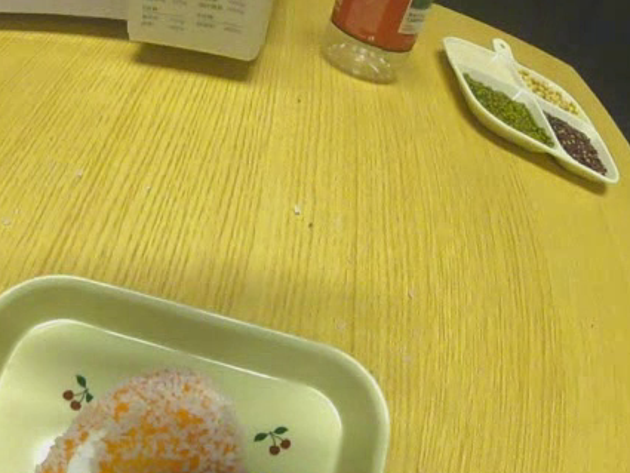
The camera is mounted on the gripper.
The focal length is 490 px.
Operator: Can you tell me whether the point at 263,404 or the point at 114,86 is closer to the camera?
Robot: The point at 263,404
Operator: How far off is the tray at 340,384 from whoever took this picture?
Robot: Approximately 6.7 inches
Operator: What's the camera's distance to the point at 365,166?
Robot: Approximately 10.5 inches
